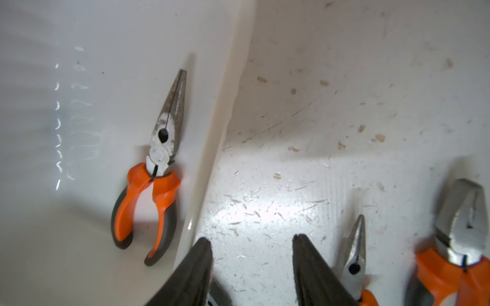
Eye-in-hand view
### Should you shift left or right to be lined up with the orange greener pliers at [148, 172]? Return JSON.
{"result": "left"}

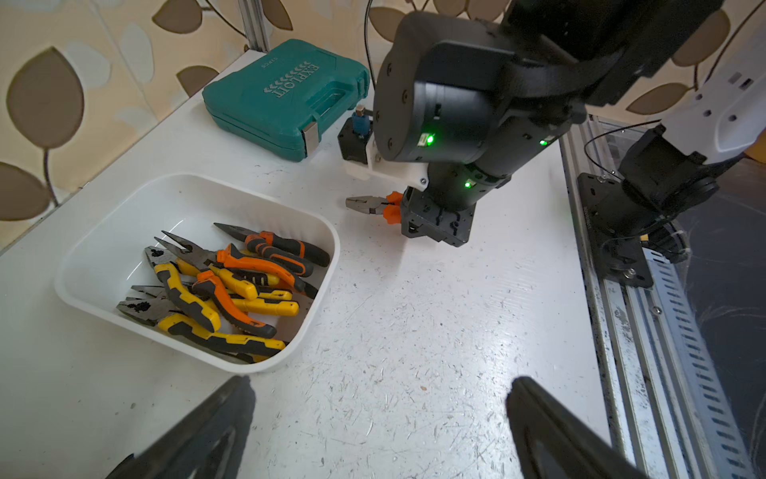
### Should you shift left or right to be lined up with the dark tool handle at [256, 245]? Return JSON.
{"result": "left"}

